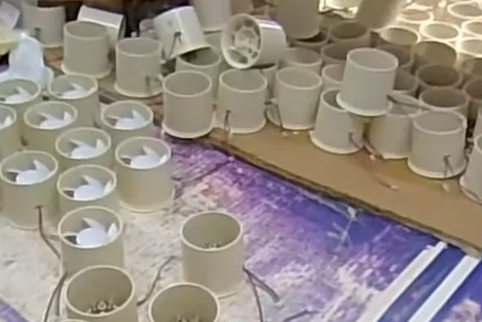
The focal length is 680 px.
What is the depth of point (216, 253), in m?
0.528
